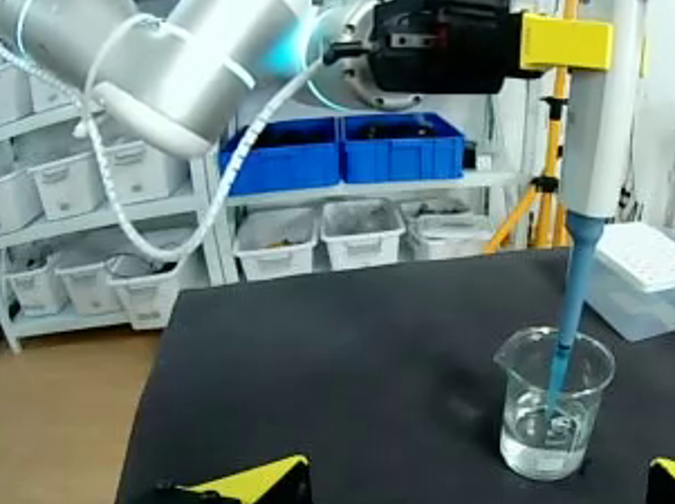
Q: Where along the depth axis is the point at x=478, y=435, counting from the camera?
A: The depth is 301 mm.
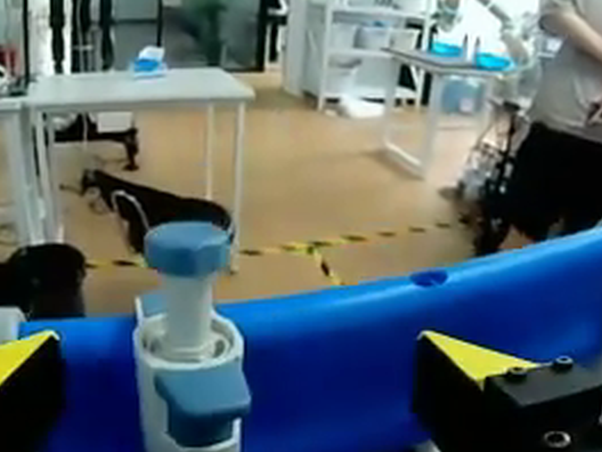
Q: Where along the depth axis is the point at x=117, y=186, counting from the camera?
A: The depth is 1135 mm.
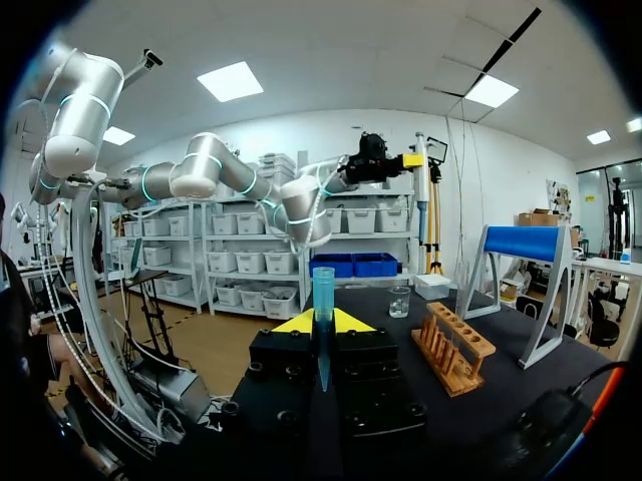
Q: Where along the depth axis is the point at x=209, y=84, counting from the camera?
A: The depth is 1615 mm.
